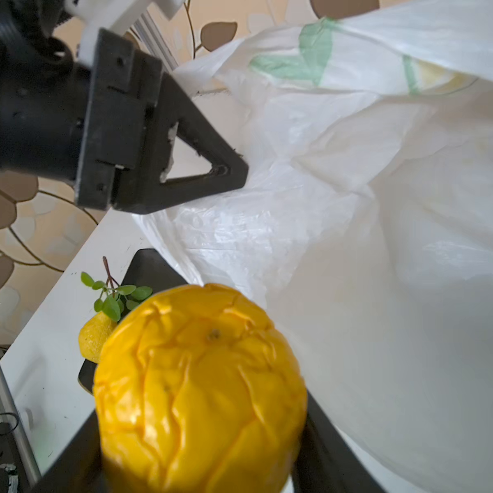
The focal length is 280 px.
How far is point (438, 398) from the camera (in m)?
0.212
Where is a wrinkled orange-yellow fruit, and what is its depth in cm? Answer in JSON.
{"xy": [199, 384], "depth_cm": 6.3}
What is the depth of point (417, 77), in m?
0.124
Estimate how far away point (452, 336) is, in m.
0.225
